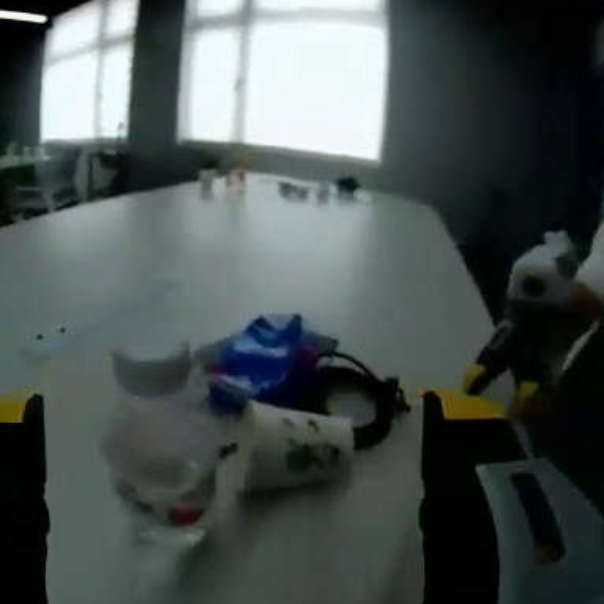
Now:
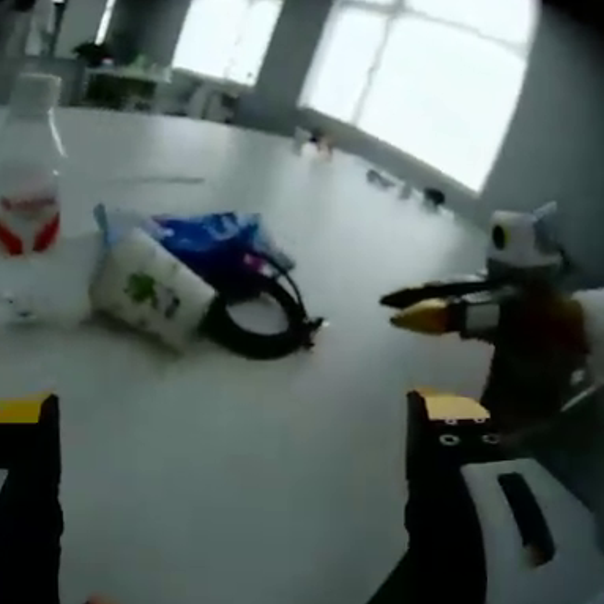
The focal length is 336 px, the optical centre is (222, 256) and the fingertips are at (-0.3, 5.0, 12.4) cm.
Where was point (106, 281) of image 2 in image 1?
[262, 472]
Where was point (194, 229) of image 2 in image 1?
[260, 360]
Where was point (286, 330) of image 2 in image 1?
[376, 405]
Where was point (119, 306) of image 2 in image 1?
[281, 483]
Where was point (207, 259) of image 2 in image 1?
[288, 383]
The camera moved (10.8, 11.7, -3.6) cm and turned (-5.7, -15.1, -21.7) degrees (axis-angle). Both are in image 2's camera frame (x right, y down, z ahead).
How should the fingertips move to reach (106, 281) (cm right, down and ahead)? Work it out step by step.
In image 1: (262, 472)
Lens distortion: too large to triangulate
Depth ≈ 23.1 cm
Right of the camera ≈ -8.3 cm
Down from the camera ≈ 1.8 cm
Offset = (right, down, depth) - fingertips = (-8.3, 1.8, 23.1) - (-0.3, 5.0, 12.4) = (-8.0, -3.2, 10.7) cm
Is that point where the fingertips would close? no
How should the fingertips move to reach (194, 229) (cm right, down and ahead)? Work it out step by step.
In image 1: (260, 360)
Lens distortion: small
With the camera's turn undone = (260, 360) rotated by (5.7, 15.1, 21.7) degrees = (313, 353)
Parallax in y = 353 - 229 = 124 px
Pixels from centre = 353 - 256 = 97 px
Depth = (focal length × move down - pixels from centre × move ahead) / parallax = (336 × 11.7 - 97 × (-3.6)) / 124 = (3931.2 - (-349.2)) / 124 = 4280.4 / 124 = 34.5 cm
Right of the camera = (x - centre x) × depth / focal length = (194 - 222) × 34.5 / 336 = -2.9 cm
Down from the camera = (y - centre y) × depth / focal length = (229 - 256) × 34.5 / 336 = -2.8 cm
Offset = (right, down, depth) - fingertips = (-2.9, -2.8, 34.5) - (-0.3, 5.0, 12.4) = (-2.6, -7.8, 22.1) cm
Is that point where the fingertips would close? no
